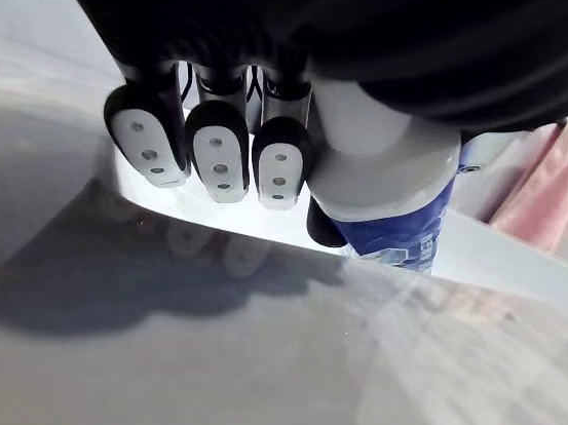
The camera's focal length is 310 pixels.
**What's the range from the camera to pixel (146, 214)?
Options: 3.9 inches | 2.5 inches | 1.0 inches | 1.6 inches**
3.9 inches

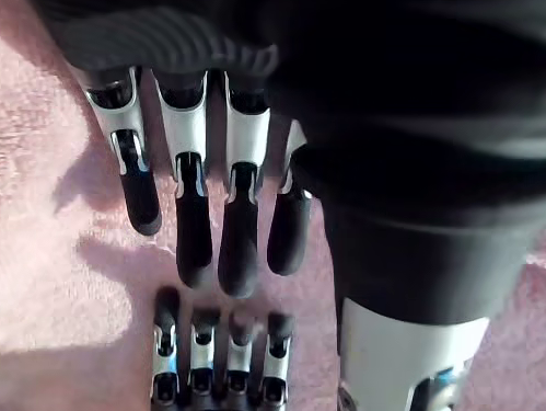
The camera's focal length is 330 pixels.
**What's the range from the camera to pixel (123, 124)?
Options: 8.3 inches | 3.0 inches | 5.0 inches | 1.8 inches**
5.0 inches

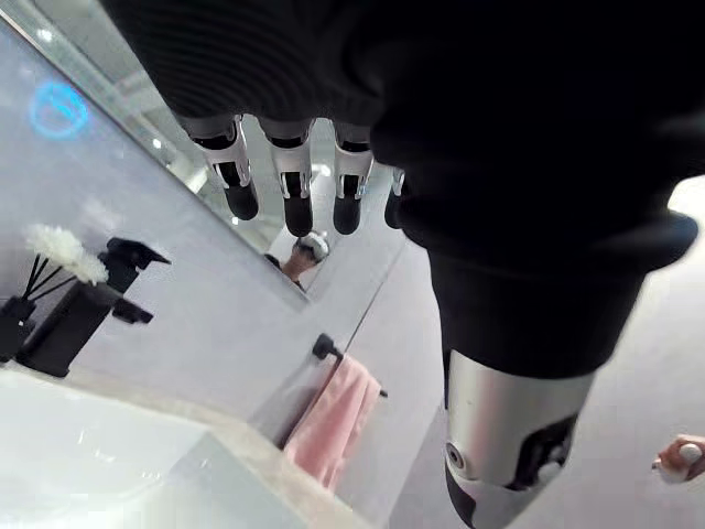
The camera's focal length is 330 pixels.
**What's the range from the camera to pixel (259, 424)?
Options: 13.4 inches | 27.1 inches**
27.1 inches

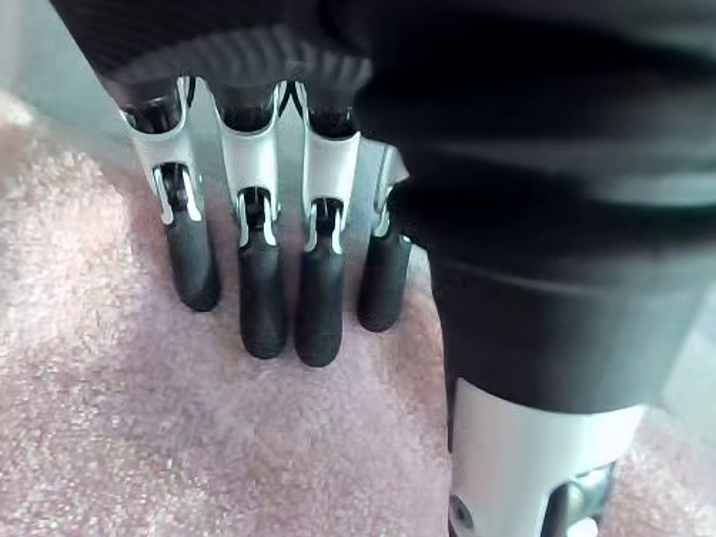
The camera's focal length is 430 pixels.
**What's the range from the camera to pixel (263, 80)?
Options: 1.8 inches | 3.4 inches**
3.4 inches

